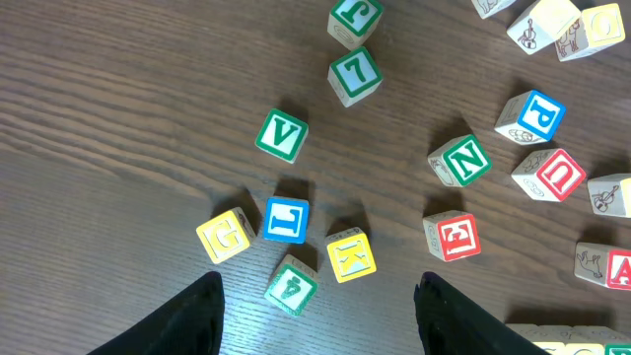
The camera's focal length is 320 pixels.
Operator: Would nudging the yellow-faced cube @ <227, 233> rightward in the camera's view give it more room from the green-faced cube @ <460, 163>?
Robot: No
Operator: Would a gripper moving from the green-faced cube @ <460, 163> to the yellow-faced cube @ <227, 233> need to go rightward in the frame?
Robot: No
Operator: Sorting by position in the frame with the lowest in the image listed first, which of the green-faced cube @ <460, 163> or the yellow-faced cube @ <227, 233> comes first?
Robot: The yellow-faced cube
